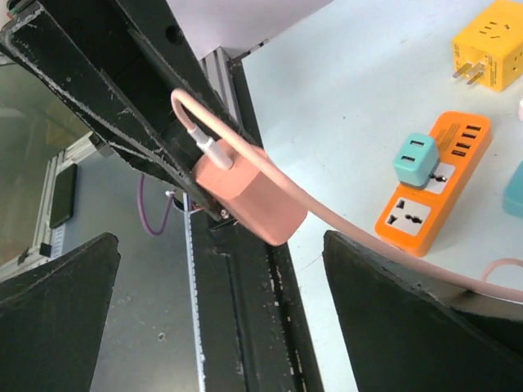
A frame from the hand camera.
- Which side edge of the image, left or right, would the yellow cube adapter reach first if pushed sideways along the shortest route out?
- Right
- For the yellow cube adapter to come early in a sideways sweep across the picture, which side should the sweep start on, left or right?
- Right
